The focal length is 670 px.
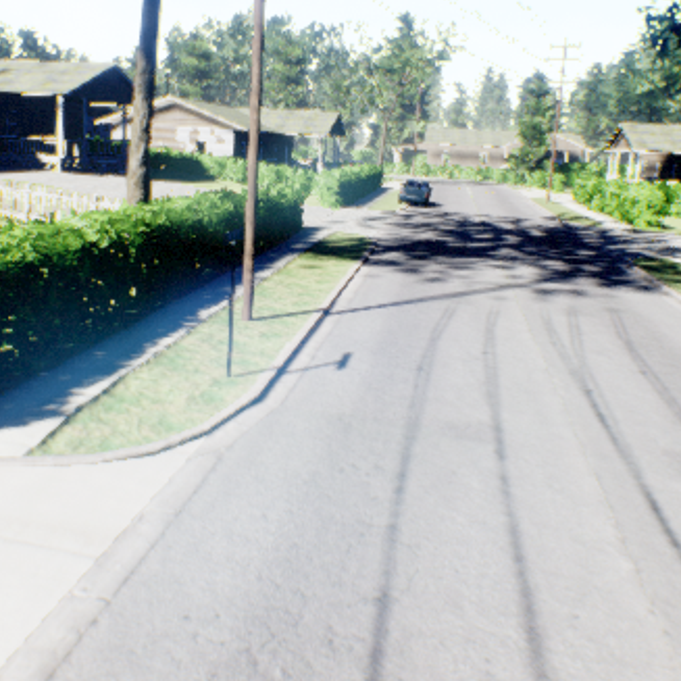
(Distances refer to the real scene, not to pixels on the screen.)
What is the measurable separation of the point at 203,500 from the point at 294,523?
3.30ft

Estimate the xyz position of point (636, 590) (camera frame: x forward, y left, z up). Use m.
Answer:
(6.37, -2.55, -2.12)

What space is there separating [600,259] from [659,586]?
67.7 feet

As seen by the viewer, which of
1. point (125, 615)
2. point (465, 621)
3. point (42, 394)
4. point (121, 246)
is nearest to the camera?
point (125, 615)

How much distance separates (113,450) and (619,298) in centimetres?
1503

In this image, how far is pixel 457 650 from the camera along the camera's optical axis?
5437 millimetres

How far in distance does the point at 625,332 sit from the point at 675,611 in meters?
9.93

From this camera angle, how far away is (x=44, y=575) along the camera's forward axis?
225 inches

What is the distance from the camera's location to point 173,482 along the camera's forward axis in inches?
291

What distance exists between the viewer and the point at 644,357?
43.9ft

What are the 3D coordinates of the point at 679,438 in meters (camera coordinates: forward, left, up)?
(9.73, -4.59, -1.25)

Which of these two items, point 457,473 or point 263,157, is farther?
point 263,157

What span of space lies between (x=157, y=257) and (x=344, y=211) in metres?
24.0

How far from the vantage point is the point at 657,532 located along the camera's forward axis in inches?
288

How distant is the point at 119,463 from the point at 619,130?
204 ft

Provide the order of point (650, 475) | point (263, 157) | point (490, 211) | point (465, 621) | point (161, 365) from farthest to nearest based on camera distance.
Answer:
point (263, 157), point (490, 211), point (161, 365), point (650, 475), point (465, 621)

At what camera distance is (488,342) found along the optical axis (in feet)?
44.5

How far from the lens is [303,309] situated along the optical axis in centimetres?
1469

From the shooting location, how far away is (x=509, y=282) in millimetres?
19826

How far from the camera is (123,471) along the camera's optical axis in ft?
24.5

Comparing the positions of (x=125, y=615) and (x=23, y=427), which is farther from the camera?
(x=23, y=427)

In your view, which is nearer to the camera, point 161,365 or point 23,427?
point 23,427

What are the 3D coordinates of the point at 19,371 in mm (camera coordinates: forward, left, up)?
(9658, 4761, -423)
